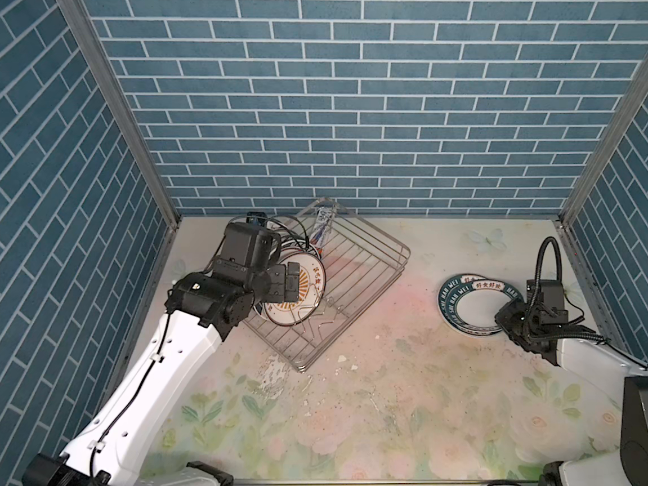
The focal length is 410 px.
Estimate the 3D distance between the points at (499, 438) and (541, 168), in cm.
71.8
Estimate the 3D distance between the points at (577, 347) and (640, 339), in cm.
49.7
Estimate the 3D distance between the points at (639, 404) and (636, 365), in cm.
8.5
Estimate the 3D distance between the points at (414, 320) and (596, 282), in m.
0.547
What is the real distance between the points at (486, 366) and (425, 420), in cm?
19.5
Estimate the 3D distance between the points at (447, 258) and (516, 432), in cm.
46.5
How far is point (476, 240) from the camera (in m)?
1.197
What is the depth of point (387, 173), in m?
1.152
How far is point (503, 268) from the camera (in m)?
1.126
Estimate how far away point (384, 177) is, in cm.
115.7
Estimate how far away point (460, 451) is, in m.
0.824
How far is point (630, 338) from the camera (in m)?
1.001
